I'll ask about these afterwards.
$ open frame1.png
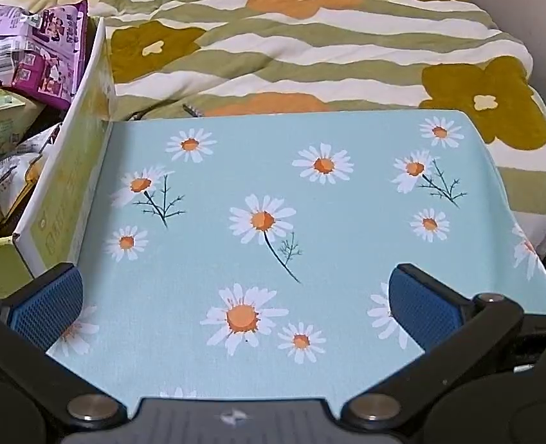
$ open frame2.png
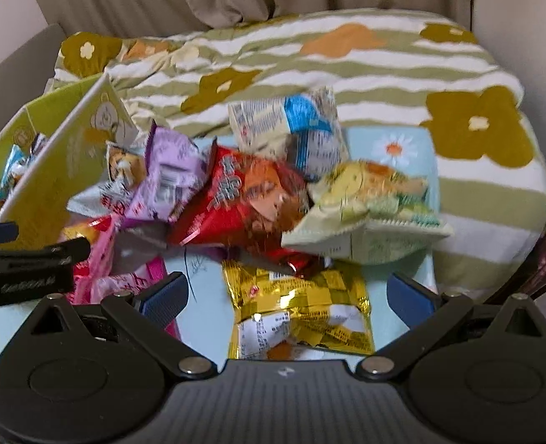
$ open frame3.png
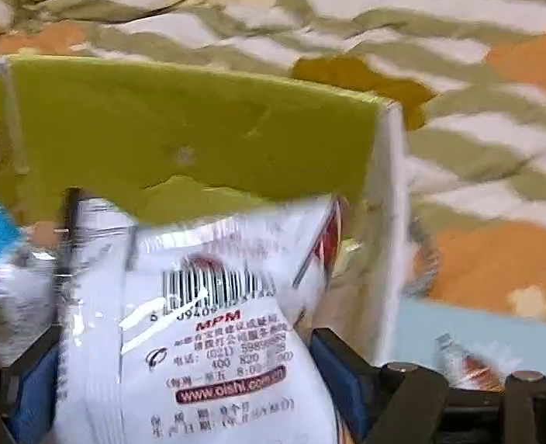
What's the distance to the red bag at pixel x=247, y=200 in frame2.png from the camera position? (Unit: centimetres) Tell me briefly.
Maybe 22.4 centimetres.
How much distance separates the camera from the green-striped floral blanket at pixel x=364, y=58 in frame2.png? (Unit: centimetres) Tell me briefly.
That's 75.6 centimetres.
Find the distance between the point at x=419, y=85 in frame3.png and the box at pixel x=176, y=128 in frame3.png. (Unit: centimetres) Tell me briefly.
About 57.2 centimetres, straight-line.
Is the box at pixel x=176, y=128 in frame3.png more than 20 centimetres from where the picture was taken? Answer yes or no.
yes
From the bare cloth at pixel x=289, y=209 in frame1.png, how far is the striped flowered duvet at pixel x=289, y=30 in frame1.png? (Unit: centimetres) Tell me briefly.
Best guess: 65.4 centimetres.
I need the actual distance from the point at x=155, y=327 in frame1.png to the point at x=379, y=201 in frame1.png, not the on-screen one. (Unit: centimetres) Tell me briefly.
Somewhere around 23.9 centimetres.
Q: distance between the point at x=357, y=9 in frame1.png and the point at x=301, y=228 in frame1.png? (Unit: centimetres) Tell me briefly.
Close to 78.9 centimetres.
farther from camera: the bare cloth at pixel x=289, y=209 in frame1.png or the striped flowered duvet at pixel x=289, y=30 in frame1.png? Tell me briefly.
The striped flowered duvet is farther.
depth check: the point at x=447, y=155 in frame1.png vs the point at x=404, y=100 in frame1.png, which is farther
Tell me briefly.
I think the point at x=404, y=100 in frame1.png.
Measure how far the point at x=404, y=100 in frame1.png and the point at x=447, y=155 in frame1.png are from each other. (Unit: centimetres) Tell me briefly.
About 37.6 centimetres apart.
